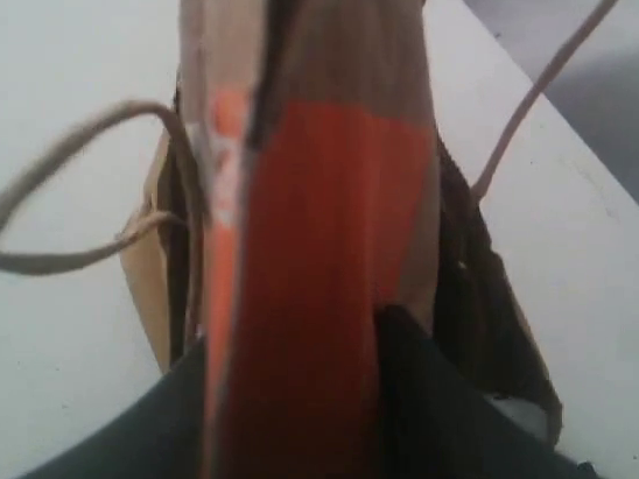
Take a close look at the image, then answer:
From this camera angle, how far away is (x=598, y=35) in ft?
1.935

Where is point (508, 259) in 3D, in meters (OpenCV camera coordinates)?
(0.167, 0.017, 0.507)

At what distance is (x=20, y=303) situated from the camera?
39.1cm

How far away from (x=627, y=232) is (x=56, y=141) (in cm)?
51.0

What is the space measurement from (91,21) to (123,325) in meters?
0.261

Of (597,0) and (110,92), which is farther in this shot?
(597,0)

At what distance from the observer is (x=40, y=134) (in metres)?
0.435

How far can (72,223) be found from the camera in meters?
0.418

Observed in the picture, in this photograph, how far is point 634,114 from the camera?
611 mm

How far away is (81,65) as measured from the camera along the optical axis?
0.463m

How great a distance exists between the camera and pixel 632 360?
0.503 meters

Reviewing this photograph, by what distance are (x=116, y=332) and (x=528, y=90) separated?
1.499 ft

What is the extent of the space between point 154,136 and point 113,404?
20.3cm

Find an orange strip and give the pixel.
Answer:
(315, 254)

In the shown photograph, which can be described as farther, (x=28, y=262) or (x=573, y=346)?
(x=573, y=346)

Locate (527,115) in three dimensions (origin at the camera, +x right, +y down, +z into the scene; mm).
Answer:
(209, -124, 573)

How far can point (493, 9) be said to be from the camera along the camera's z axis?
66.7 cm
